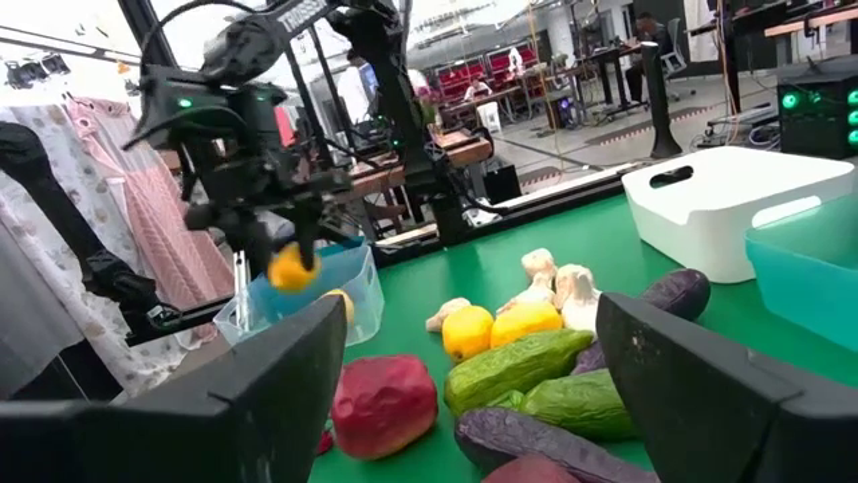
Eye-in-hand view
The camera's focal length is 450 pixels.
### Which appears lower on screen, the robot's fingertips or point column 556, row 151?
the robot's fingertips

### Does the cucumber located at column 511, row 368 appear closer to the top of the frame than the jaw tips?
no

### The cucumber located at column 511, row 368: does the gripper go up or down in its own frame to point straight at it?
down

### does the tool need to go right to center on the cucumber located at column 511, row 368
yes

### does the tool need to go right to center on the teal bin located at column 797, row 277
yes

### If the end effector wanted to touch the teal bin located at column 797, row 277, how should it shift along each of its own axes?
right 25.2 cm, down 8.1 cm and forward 19.4 cm

